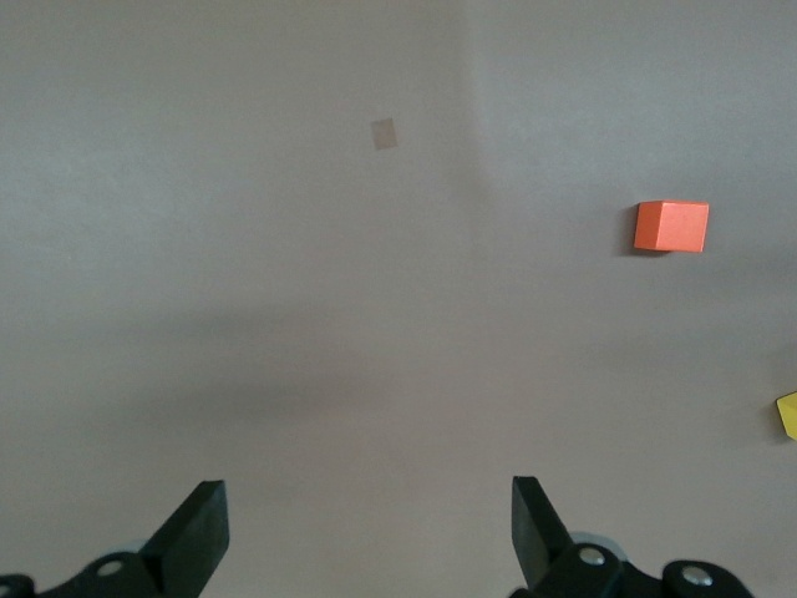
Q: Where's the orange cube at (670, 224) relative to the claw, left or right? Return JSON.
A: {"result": "right"}
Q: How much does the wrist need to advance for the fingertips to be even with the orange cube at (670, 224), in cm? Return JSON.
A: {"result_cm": 32.2}
